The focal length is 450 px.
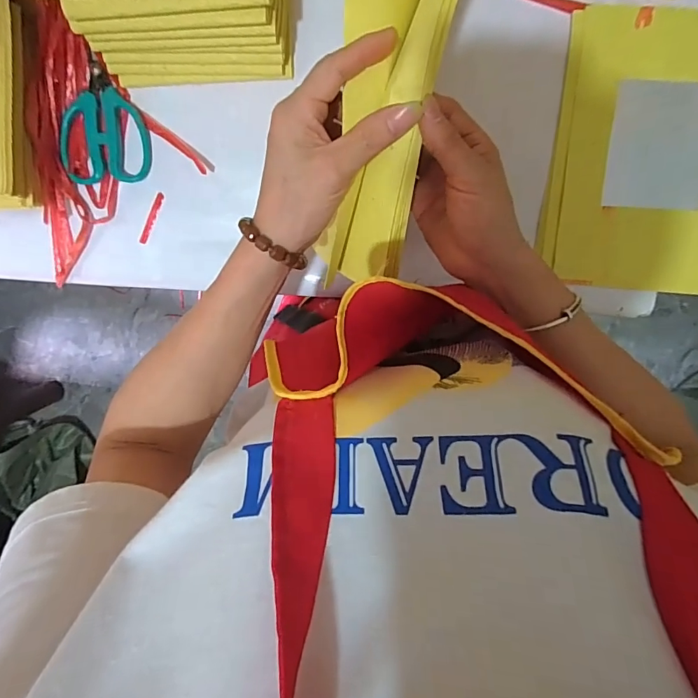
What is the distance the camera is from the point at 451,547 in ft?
0.56

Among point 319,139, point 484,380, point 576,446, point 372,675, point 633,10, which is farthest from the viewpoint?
point 633,10

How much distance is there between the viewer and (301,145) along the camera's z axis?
0.24 meters

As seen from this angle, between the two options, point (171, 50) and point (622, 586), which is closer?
point (622, 586)

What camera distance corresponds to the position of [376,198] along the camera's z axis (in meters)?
0.28

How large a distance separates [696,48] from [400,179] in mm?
314

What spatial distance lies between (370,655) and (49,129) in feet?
1.55

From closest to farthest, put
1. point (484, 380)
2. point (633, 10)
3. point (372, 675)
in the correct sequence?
point (372, 675) → point (484, 380) → point (633, 10)

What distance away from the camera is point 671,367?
1351 millimetres

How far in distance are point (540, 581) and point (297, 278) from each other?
0.28 metres

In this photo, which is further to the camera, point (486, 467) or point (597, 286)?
point (597, 286)

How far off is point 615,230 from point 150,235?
433 millimetres

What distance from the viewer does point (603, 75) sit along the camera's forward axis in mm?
369

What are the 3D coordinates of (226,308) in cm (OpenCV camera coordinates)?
(-7.7, -2.7, 27.9)

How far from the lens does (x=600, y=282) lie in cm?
41.7

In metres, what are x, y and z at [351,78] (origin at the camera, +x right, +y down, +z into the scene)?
(0.002, -0.157, 0.245)

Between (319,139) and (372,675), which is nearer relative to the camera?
(372,675)

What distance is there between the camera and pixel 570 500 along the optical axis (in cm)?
16.7

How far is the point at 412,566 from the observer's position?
167 millimetres

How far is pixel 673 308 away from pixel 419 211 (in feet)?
4.37

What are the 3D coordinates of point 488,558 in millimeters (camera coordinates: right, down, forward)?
(48, 72, 166)

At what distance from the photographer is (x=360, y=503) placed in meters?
0.18

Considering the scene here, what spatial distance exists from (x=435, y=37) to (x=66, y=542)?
12.51 inches
